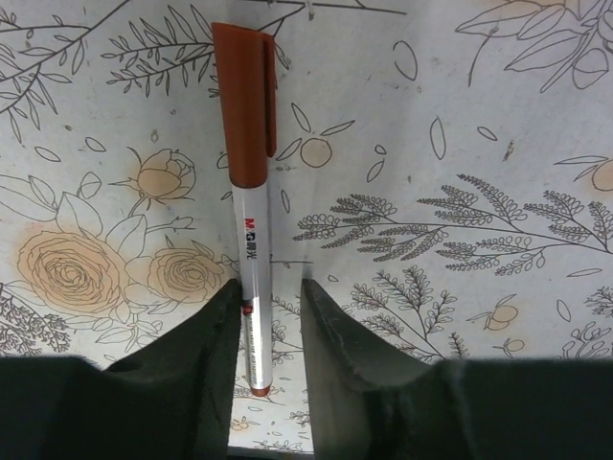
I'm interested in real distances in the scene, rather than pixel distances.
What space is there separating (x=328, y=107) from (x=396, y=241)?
2.04 inches

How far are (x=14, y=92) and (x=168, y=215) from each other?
0.054m

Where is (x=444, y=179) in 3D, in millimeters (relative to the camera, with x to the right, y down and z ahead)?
(41, -15, 129)

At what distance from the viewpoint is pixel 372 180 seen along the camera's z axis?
0.128 m

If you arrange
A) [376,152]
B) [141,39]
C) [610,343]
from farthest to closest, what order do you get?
[610,343], [376,152], [141,39]

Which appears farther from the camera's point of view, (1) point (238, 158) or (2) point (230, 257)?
(2) point (230, 257)

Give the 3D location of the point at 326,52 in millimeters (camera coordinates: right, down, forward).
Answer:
(5, -45, 107)

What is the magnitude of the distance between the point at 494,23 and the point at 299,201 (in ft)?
0.226

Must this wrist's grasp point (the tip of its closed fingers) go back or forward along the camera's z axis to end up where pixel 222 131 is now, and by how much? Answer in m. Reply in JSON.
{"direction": "back", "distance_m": 0.032}

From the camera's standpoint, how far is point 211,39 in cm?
10.3

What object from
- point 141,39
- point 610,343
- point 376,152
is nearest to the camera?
point 141,39

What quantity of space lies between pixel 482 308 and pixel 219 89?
0.122m

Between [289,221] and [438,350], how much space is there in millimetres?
88

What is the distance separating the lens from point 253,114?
10.9 centimetres

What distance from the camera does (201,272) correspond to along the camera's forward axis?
0.477 ft

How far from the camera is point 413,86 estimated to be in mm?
113

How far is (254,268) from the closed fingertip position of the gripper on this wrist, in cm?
1.2

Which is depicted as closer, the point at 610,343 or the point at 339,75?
the point at 339,75

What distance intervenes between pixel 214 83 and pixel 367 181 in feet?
0.174

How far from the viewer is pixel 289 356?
0.567 ft

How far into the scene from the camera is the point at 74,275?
5.66 inches

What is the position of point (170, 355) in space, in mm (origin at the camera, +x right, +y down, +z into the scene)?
(-26, 24, 76)

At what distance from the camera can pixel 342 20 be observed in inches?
4.04

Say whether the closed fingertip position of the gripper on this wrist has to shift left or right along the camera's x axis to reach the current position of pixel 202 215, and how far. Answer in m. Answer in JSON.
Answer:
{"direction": "left", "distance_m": 0.021}

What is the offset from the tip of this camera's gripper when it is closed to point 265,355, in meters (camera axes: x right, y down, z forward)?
(-0.004, 0.031, 0.017)

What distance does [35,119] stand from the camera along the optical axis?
0.366ft
